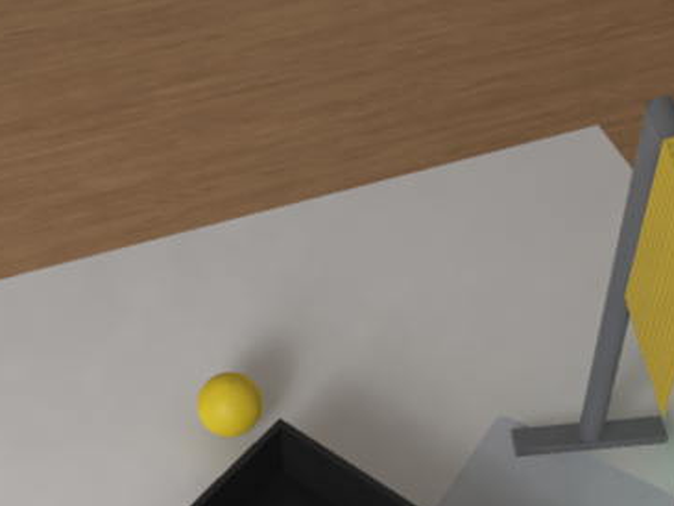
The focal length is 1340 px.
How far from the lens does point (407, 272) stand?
1543 mm

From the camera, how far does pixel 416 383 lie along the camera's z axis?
142.9 cm

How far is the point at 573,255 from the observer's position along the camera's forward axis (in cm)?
156.0

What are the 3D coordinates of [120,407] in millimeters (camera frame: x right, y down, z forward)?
(-225, 162, 1411)

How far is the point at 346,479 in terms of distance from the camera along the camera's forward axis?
4.179 ft

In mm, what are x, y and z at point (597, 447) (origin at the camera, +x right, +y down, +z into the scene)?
(268, 201, 1361)

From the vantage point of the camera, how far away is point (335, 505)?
1.32 metres

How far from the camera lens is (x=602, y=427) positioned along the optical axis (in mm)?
1346

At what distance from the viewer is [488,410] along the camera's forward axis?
140.3cm

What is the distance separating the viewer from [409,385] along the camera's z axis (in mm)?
1428

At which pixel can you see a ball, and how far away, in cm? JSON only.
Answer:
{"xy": [229, 405], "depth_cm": 133.7}
